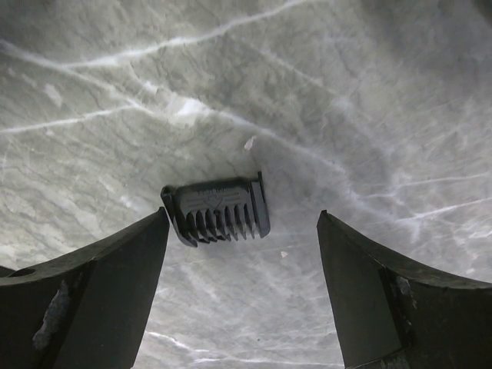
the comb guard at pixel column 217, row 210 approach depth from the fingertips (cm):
0.6
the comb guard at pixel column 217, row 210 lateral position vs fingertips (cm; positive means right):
-1.2
